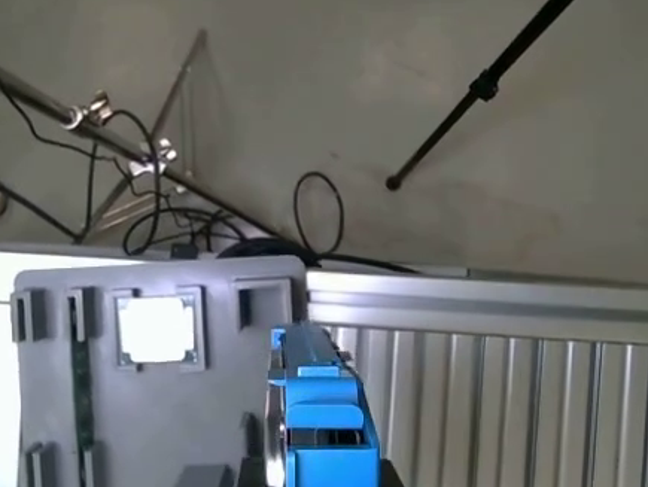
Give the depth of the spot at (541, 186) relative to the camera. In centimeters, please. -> ~128.8 centimeters
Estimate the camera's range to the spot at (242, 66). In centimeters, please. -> ~127.0 centimeters
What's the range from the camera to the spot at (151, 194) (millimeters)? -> ~1146 millimeters
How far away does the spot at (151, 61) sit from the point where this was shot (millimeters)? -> ~1261 millimeters
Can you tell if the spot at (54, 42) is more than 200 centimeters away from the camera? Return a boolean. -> false
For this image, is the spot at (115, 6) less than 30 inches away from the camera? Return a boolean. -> false
